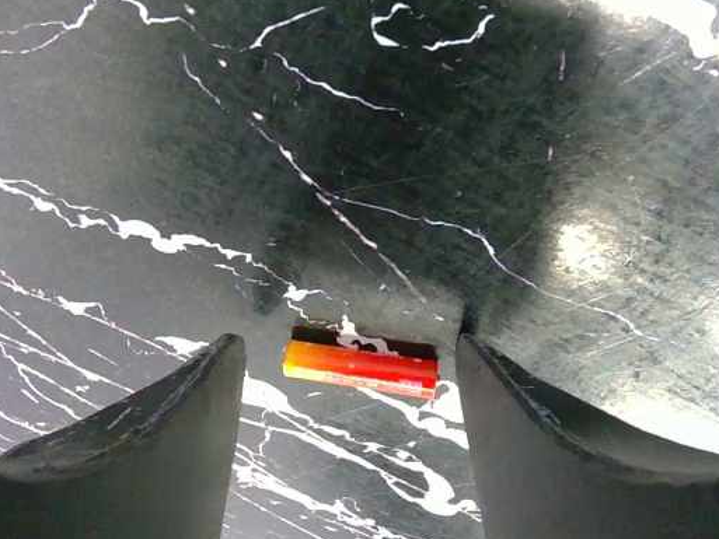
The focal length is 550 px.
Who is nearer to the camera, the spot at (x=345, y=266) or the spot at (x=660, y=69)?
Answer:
the spot at (x=660, y=69)
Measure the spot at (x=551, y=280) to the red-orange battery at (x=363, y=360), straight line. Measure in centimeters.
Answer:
5.5 cm
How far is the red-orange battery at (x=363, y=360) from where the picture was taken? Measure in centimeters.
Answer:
15.4 cm
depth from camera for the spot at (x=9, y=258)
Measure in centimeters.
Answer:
15.9 cm
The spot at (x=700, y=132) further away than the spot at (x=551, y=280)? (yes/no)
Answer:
no
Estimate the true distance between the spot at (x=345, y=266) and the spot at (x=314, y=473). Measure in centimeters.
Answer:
9.4 cm
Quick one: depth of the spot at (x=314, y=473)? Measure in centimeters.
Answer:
19.7 cm
